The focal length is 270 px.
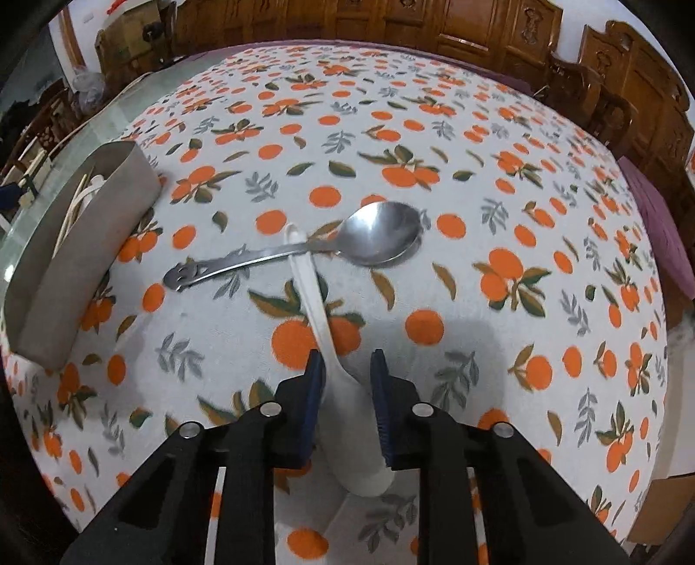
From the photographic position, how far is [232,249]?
15.9 centimetres

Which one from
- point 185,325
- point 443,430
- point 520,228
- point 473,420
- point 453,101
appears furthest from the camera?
point 453,101

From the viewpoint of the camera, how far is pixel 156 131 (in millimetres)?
250

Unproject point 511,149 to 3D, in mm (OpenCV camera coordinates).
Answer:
(174, -152, 212)

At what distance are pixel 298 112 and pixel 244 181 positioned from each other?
0.375 feet

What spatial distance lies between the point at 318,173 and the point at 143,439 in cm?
21.9

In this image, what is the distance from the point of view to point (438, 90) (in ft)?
0.874

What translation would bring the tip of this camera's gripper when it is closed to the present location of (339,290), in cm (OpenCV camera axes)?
(-0.5, -3.8, 1.7)

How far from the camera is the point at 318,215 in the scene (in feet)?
0.551

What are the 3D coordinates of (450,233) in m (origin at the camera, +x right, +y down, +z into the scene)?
(0.068, -0.039, 0.162)

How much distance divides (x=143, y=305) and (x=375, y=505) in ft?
0.604

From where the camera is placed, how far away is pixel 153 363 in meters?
0.127

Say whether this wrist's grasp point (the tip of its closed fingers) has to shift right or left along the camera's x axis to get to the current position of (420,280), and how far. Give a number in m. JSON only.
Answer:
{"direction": "right", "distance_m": 0.041}

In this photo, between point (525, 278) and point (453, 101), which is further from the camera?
point (453, 101)

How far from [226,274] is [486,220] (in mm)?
178

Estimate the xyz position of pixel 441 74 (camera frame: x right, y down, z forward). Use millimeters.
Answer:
(153, -353, 302)

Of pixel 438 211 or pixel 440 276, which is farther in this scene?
pixel 438 211

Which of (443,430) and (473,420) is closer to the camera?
(443,430)

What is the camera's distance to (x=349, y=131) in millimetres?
211

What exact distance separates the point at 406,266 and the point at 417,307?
0.026 meters

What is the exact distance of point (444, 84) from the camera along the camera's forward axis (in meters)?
0.279

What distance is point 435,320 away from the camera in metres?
0.138

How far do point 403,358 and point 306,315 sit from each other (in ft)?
0.181

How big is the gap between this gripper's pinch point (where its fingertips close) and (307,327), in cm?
3.0

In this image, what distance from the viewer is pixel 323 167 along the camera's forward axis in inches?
7.43

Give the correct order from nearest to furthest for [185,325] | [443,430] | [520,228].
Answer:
[443,430], [185,325], [520,228]

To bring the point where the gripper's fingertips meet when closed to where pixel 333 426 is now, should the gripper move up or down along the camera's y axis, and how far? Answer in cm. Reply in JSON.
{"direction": "down", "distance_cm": 2.6}
